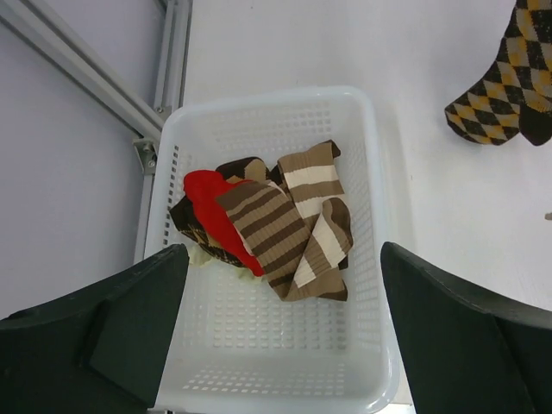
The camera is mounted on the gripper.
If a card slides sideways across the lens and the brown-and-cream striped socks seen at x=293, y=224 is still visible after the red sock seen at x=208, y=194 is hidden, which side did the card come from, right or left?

left

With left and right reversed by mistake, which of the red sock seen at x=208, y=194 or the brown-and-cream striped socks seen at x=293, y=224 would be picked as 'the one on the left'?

the brown-and-cream striped socks

